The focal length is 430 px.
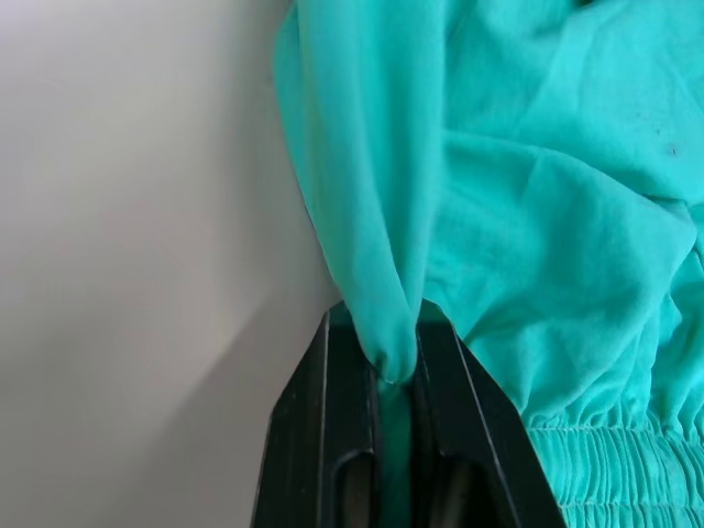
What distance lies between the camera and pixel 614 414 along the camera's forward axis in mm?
113

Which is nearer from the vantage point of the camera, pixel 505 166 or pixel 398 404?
pixel 398 404

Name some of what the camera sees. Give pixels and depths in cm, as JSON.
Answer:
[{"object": "gathered elastic waistband", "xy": [615, 473], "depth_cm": 10.8}, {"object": "shorts", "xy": [528, 198], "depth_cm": 9.5}]

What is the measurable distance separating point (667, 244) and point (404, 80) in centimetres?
7.5

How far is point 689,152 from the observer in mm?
112

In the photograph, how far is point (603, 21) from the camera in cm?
10.2

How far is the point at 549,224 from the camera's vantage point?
0.097m

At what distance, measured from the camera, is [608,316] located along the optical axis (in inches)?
3.83

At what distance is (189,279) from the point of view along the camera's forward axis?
85mm

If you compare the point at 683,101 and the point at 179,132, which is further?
the point at 683,101

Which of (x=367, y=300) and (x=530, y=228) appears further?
(x=530, y=228)

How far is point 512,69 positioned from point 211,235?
0.237ft

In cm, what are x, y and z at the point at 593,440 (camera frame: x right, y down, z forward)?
(6.2, 4.6, 11.0)

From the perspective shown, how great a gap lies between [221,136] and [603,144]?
8.9cm

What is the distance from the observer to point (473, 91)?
3.55 inches

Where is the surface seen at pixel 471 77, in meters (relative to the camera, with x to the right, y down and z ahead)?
(0.025, -0.039, 0.090)

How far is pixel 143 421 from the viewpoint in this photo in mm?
82
